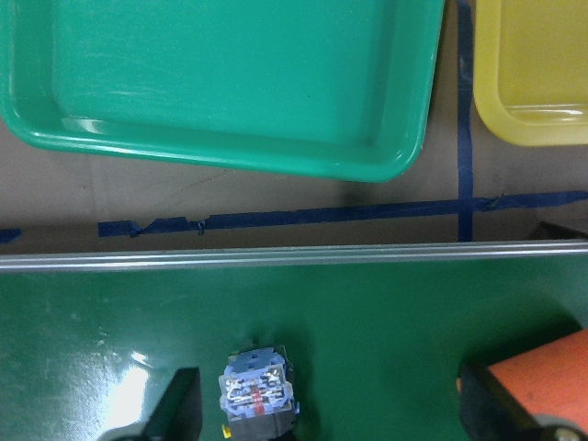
**From where the camera is, is the surface at (291, 110) the more distant one compared to the surface at (338, 338)?**
yes

**Need the closer of the surface at (338, 130) and the surface at (62, 279) to the camera.**
surface at (62, 279)

**the surface at (401, 23) further from lens than the surface at (362, 269)**
yes

**I'd like the distance from the camera to the surface at (294, 158). Answer in cm. Just the number.**
26

**Based on this photo, what's the distance between the surface at (62, 279) and the surface at (338, 130)? Answer in cm. Just the number.**
18

